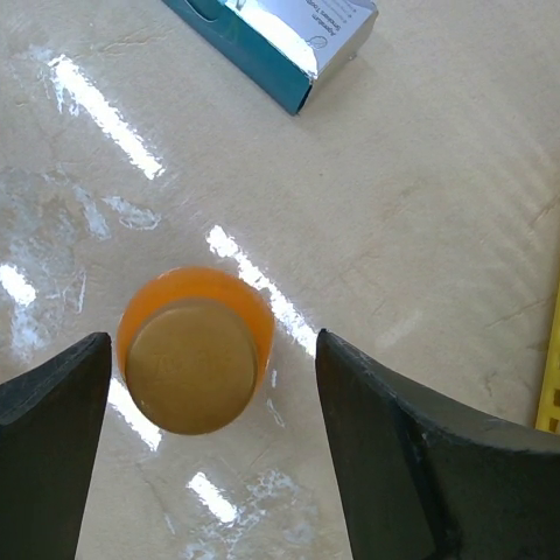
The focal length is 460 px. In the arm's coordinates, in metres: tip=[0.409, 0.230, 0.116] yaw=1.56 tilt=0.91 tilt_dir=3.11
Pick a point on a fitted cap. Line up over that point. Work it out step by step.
Fitted cap: at (189, 365)
Where the gripper would land: (211, 342)
Error right in the image ≈ -0.007 m
Error up in the image ≈ -0.005 m
Image right, in the arm's axes = (cos(yaw), sin(yaw)) = (cos(1.56), sin(1.56)) = (0.011, 1.000)
Image up, in the arm's axes = (-sin(yaw), cos(yaw)) = (-1.000, 0.011)
Move = error right × image right + error up × image up = -0.007 × (0.011, 1.000) + (-0.005) × (-1.000, 0.011) = (0.005, -0.007) m
Target = tip + move = (0.409, 0.230) + (0.005, -0.007) = (0.414, 0.223) m
Distance to move = √(0.005² + (-0.007)²) = 0.009 m
Lined up before the move (within 0.02 m)? 0.009 < 0.02, so yes
